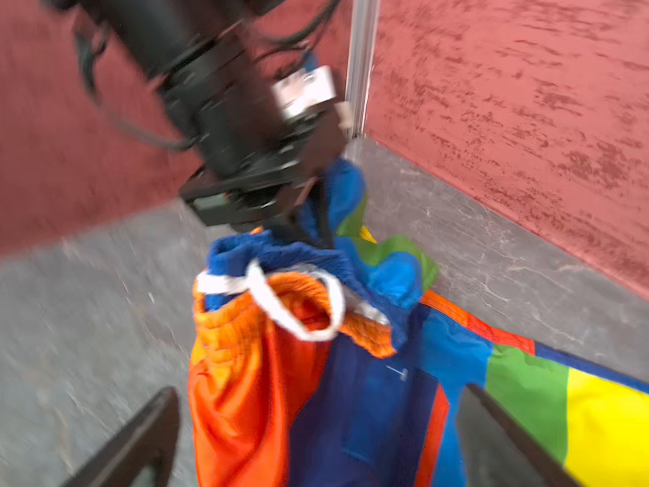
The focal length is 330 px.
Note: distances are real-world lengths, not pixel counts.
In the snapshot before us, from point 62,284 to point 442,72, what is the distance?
0.628 metres

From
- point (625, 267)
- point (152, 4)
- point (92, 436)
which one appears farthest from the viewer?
point (625, 267)

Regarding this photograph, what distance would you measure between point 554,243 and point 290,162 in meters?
0.479

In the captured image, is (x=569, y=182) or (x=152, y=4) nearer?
(x=152, y=4)

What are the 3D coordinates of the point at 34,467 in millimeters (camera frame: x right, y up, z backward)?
(-233, -167, -272)

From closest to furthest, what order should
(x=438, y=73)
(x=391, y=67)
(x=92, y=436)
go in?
(x=92, y=436), (x=438, y=73), (x=391, y=67)

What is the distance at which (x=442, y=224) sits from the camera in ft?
1.673

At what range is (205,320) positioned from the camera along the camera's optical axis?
0.162 metres

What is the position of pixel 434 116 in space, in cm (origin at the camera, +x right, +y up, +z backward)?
(19.9, 21.8, -59.8)

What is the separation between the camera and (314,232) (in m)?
0.238

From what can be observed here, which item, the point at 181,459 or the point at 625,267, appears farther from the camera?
the point at 625,267

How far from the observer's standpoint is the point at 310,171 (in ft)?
0.550

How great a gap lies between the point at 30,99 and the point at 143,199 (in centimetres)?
19.1

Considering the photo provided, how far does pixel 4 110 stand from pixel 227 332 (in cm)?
44.5

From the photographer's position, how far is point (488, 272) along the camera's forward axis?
0.444 metres

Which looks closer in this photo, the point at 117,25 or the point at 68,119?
the point at 117,25

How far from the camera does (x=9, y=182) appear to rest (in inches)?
16.43

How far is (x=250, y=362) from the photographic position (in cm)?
17.2

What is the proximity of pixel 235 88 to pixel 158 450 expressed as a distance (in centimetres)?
14.4

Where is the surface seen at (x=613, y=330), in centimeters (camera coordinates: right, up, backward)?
(32.1, -8.9, -38.9)

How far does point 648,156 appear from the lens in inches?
15.47

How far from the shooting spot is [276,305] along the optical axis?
170 mm

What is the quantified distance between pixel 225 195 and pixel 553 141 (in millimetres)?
476
